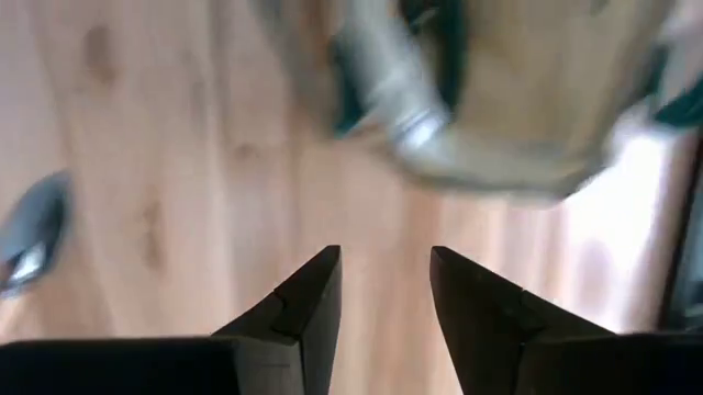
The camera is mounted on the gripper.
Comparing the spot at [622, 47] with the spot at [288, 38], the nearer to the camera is the spot at [622, 47].
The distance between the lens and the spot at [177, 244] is 261 mm.
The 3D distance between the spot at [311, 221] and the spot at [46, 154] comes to 180 mm.
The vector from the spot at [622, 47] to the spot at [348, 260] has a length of 216 mm.
